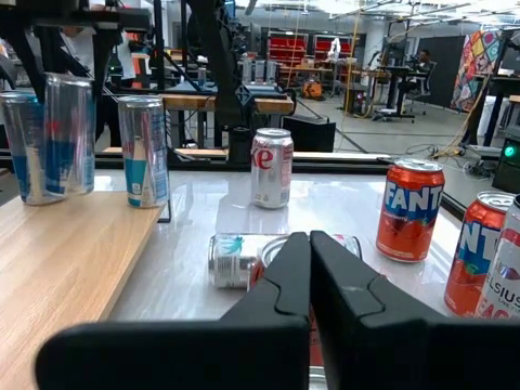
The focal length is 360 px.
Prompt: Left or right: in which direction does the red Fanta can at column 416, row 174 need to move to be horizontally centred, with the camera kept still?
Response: left

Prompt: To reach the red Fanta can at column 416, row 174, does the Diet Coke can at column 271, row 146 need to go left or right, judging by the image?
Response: right

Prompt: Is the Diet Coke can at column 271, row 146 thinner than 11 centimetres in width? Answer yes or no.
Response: yes

